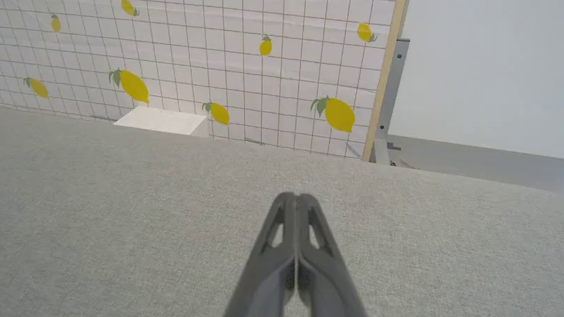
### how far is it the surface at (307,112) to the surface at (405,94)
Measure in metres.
0.31

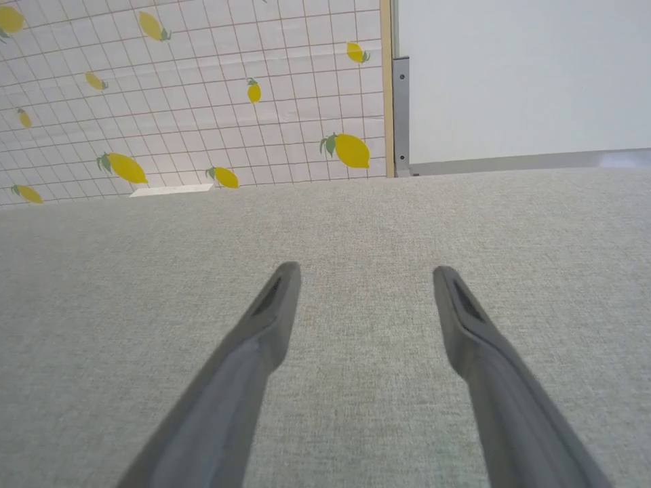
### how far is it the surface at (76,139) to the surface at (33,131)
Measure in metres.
0.11

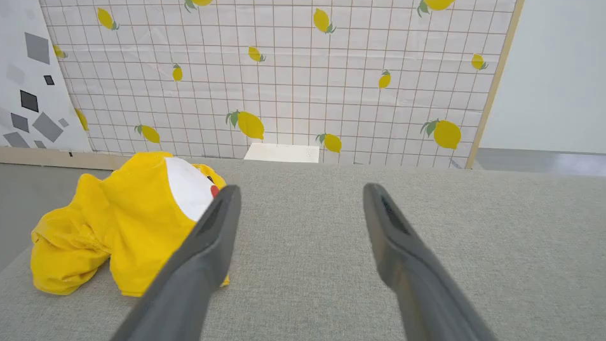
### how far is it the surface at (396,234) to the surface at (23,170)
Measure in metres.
1.46

